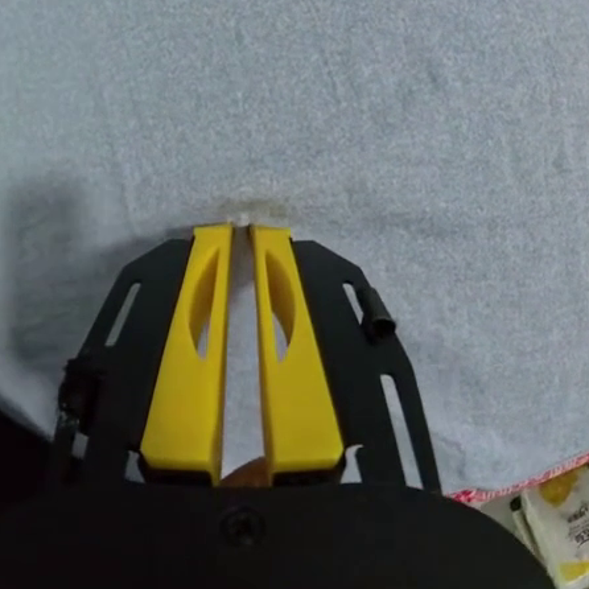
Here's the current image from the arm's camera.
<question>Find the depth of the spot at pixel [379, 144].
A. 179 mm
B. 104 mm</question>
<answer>A.</answer>
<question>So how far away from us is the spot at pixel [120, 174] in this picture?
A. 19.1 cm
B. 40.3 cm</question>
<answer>A.</answer>
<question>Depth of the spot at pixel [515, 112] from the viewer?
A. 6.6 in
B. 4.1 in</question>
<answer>A.</answer>
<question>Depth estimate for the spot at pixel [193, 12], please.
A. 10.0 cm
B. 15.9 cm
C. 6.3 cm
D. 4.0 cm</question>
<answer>B.</answer>
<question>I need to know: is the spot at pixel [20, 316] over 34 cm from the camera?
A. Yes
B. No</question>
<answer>B.</answer>
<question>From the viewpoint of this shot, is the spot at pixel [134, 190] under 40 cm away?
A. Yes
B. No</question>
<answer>A.</answer>
